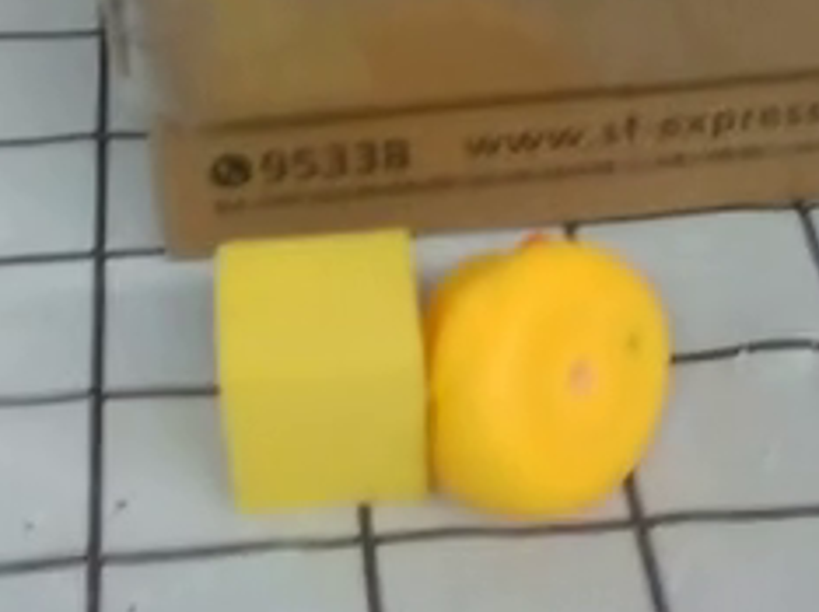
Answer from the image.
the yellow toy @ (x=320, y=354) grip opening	0.035m
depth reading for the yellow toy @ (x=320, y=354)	0.363m
